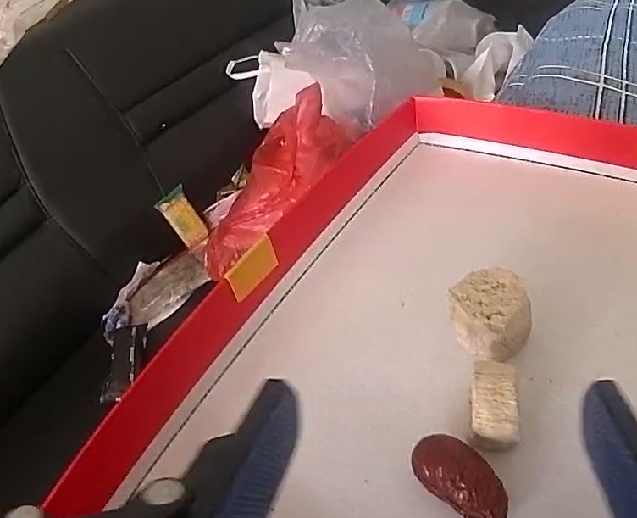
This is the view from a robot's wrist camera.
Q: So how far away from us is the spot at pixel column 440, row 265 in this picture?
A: 202 mm
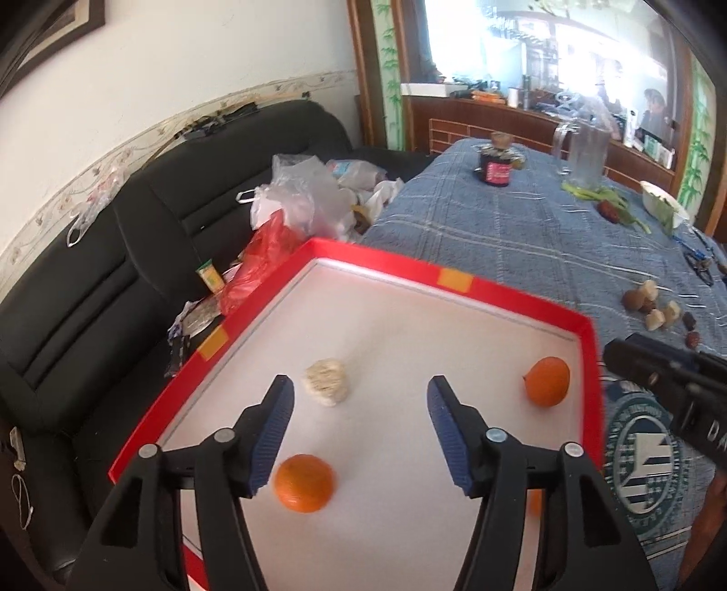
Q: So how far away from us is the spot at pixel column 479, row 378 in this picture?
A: 173 mm
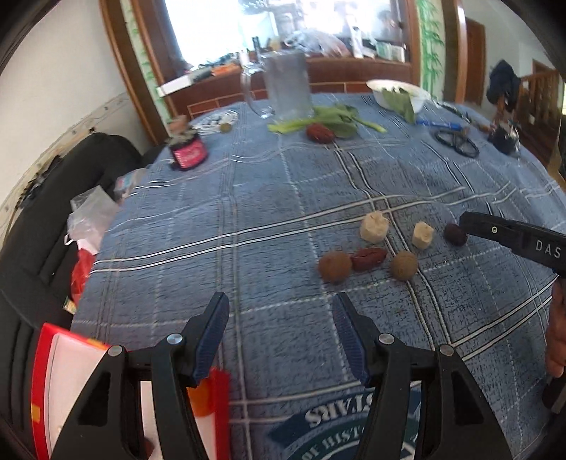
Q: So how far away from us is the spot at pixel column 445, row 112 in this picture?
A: 353 mm
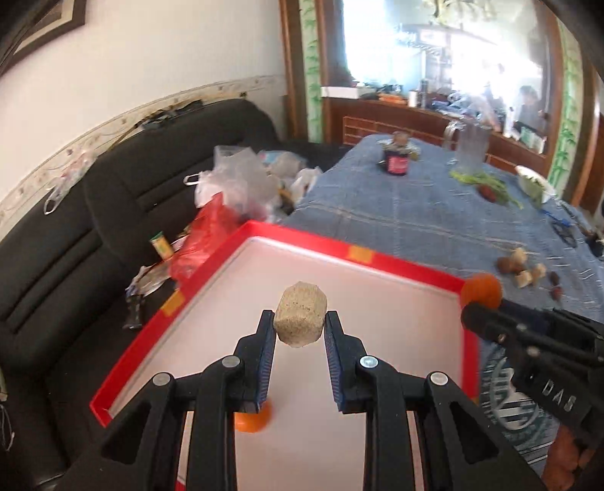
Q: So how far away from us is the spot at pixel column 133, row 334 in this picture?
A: 537 mm
